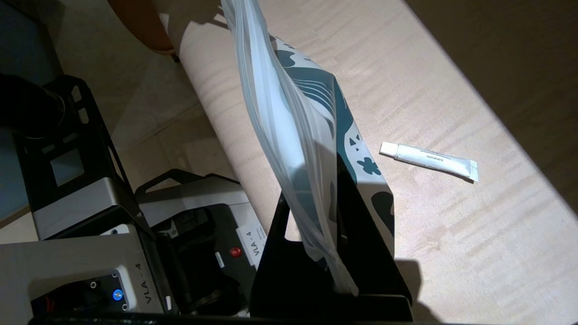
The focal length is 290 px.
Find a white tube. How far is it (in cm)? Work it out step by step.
Location: (429, 161)
Edge pixels: (381, 145), (477, 171)
Size in pixels = √((477 - 381)² + (171 - 145)²) = 99 px
Real size ≈ 7.5 cm
Distance = focal length × real size / size in pixels = 290 × 7.5 / 99 = 22.0 cm
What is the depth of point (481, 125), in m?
0.235
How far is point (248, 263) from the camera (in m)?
0.752
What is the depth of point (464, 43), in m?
0.250
